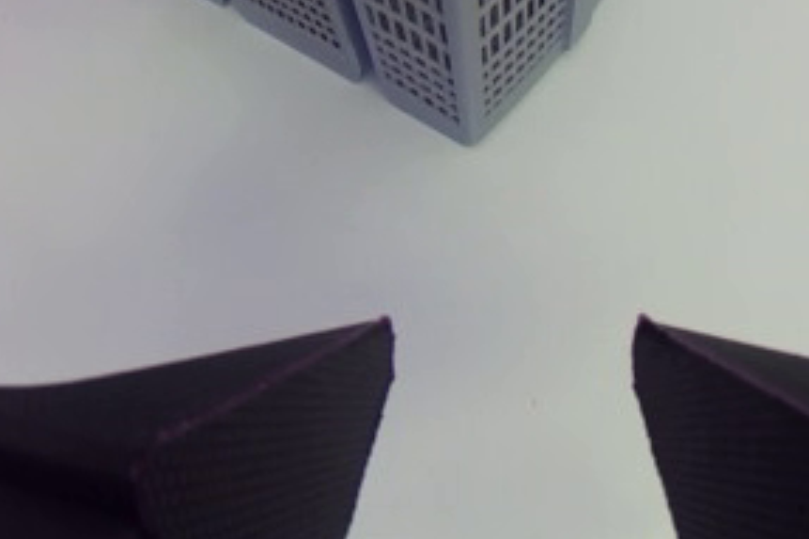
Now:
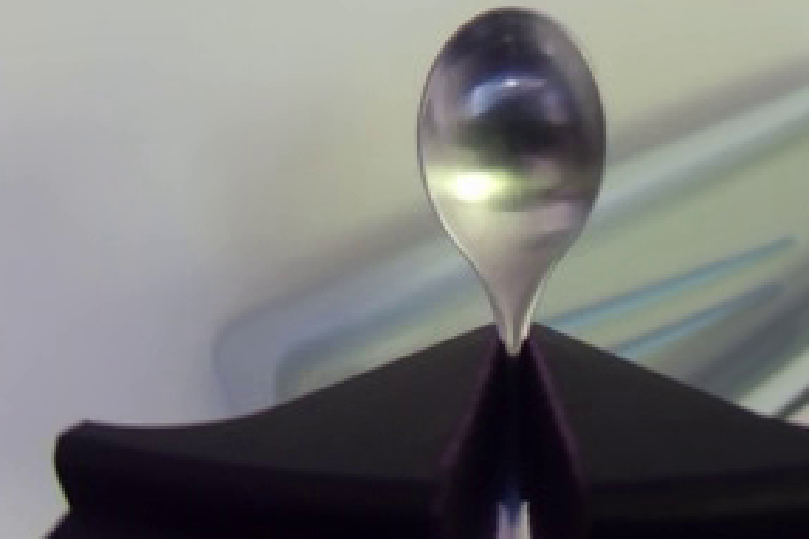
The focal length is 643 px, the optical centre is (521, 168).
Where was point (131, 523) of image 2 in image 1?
on the gripper
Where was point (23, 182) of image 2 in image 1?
out of view
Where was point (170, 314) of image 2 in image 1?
out of view
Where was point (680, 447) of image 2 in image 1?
on the gripper
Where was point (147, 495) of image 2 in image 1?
on the gripper
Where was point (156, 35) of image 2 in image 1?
out of view
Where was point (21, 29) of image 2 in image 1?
out of view
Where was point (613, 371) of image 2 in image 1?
on the gripper
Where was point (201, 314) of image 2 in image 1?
out of view
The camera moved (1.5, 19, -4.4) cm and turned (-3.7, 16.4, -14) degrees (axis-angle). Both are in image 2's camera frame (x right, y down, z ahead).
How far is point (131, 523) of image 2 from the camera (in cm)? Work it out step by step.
Match in image 1: it moves with the camera, so can't triangulate
Estimated depth ~ 3.8 cm
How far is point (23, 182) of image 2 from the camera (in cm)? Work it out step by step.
Match in image 1: out of view, so can't triangulate
Estimated depth ~ 16.8 cm
